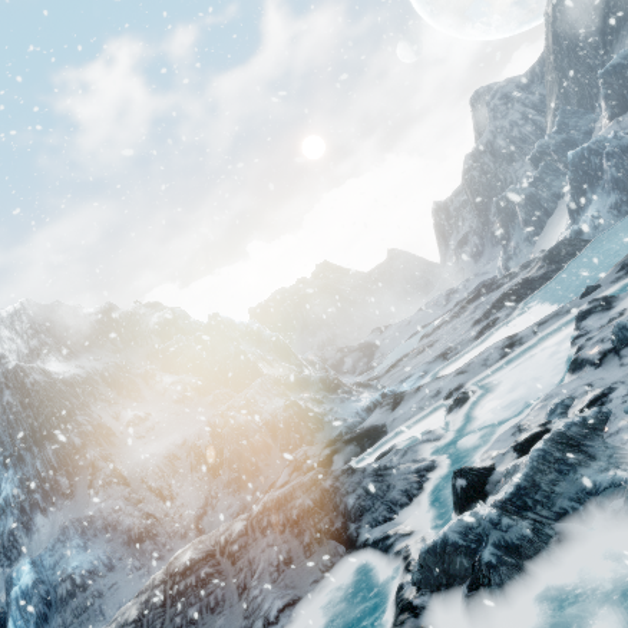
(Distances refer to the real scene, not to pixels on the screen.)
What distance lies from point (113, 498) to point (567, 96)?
61188mm

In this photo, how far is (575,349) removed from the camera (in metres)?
13.4

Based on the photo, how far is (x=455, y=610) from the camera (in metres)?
6.65

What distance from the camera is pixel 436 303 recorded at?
75784 mm

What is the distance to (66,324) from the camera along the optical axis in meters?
49.3

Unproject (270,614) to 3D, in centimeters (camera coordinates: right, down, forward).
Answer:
(-94, 587, 962)

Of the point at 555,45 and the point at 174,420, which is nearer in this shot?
the point at 174,420

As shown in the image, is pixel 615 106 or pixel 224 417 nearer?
pixel 224 417

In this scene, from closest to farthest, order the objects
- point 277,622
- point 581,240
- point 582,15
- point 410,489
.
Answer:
point 277,622 → point 410,489 → point 581,240 → point 582,15

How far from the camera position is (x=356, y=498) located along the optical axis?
37.3ft

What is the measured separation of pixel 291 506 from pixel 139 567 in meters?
12.9

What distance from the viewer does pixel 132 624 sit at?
12442mm

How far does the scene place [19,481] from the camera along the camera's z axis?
30163mm

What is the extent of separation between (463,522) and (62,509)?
29.8m

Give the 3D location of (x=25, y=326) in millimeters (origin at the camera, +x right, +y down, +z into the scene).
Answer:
(-30717, 1268, 46094)

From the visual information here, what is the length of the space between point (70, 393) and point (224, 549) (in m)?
29.2

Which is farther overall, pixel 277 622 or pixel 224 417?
pixel 224 417

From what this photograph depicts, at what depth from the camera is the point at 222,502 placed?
24.4m

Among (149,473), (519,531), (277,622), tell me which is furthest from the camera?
(149,473)

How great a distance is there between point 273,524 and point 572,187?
37.3 meters

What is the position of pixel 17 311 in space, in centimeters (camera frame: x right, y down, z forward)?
(-3250, -25, 4738)

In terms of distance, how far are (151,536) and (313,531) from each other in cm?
1495

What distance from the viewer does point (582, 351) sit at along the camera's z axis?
11.6 metres
